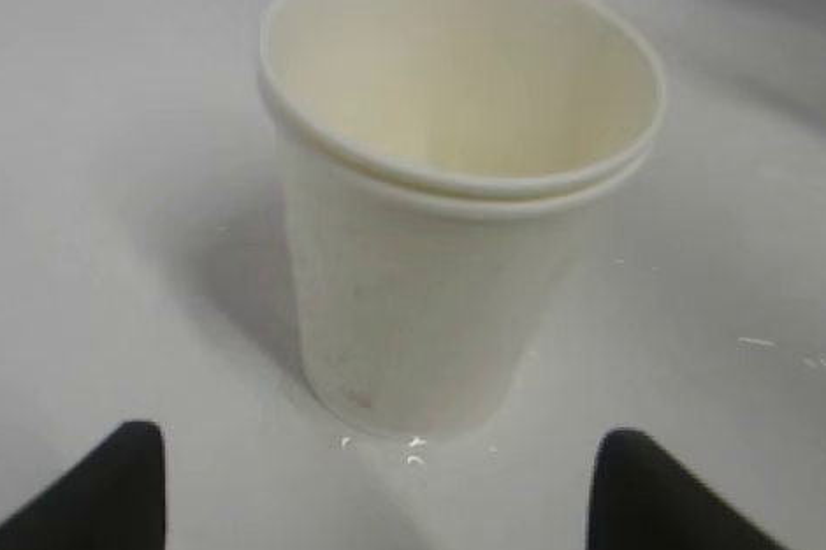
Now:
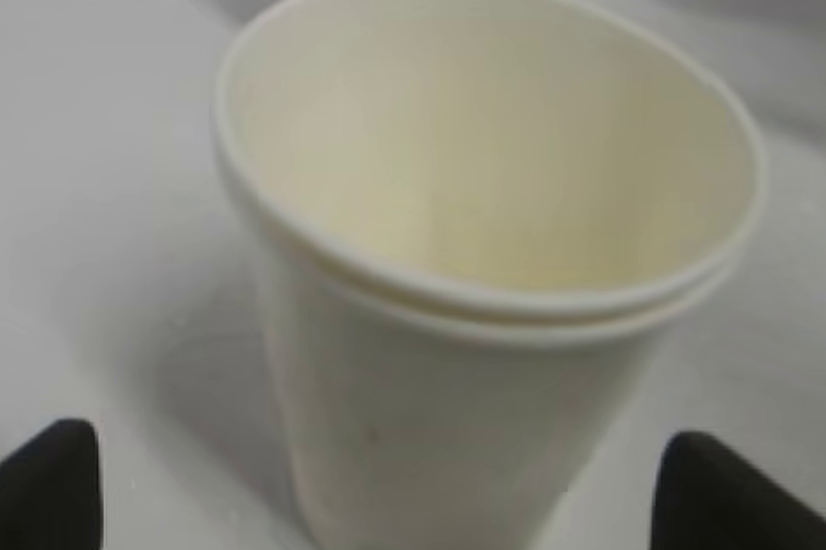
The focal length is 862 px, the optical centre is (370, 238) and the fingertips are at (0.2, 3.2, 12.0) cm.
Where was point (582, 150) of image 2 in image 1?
[546, 98]
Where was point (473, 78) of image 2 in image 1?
[465, 36]
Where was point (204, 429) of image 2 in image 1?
[232, 311]
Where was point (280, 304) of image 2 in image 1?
[299, 190]
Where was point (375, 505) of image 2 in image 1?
[363, 356]
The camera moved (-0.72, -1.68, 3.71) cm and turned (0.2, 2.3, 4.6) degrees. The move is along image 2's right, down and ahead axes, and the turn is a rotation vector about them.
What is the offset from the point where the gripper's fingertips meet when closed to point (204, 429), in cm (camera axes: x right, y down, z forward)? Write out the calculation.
In image 1: (232, 311)
Lens distortion: small
Without the rotation = (232, 311) rotated by (-0.2, -2.3, -4.6) degrees = (203, 327)
Disparity in y = 327 − 429 = -102 px
Pixels from centre = 327 − 238 = 89 px
Depth = (focal length × move down − pixels from centre × move ahead) / disparity = (862 × (-1.68) − 89 × 3.71) / (-102) = (-1448.16 − 330.19) / (-102) = -1778.35 / (-102) = 17.4 cm
Right of the camera = (x − centre x) × depth / focal length = (204 − 370) × 17.4 / 862 = -3.4 cm
Down from the camera = (y − centre y) × depth / focal length = (429 − 238) × 17.4 / 862 = 3.9 cm
From the fingertips = (right, down, depth) − fingertips = (-3.4, 3.9, 17.4) − (0.2, 3.2, 12.0) = (-3.6, 0.7, 5.4) cm
Would closing now pinch that exact spot? no
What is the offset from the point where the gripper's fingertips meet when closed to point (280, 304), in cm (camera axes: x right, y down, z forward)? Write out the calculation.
In image 1: (299, 190)
Lens distortion: small
Without the rotation = (299, 190) rotated by (-0.2, -2.3, -4.6) degrees = (261, 200)
Disparity in y = 200 − 304 = -104 px
Pixels from centre = 200 − 238 = -38 px
Depth = (focal length × move down − pixels from centre × move ahead) / disparity = (862 × (-1.68) − (-38) × 3.71) / (-104) = (-1448.16 − (-140.98)) / (-104) = -1307.18 / (-104) = 12.6 cm
Right of the camera = (x − centre x) × depth / focal length = (280 − 370) × 12.6 / 862 = -1.3 cm
Down from the camera = (y − centre y) × depth / focal length = (304 − 238) × 12.6 / 862 = 1.0 cm
From the fingertips = (right, down, depth) − fingertips = (-1.3, 1.0, 12.6) − (0.2, 3.2, 12.0) = (-1.5, -2.2, 0.6) cm
Would closing now pinch that exact spot? no
